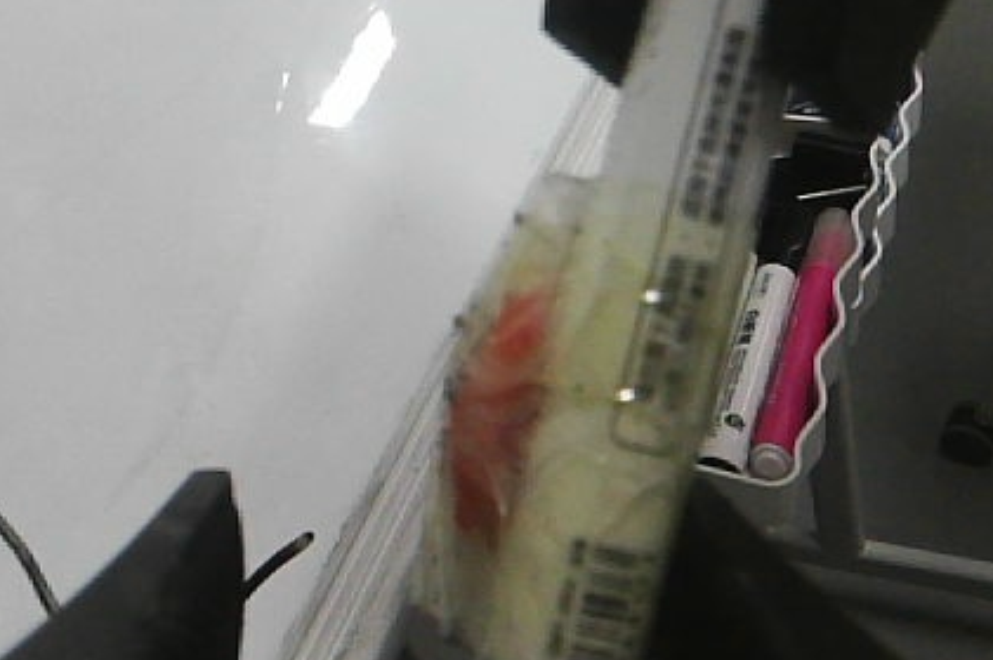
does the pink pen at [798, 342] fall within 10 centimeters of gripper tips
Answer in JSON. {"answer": false}
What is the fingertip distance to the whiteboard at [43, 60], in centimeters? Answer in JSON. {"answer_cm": 17.7}
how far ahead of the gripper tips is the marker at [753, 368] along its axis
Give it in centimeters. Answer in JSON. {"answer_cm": 29.4}
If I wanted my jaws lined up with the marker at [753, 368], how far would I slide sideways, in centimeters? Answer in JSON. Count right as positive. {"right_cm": 12.1}
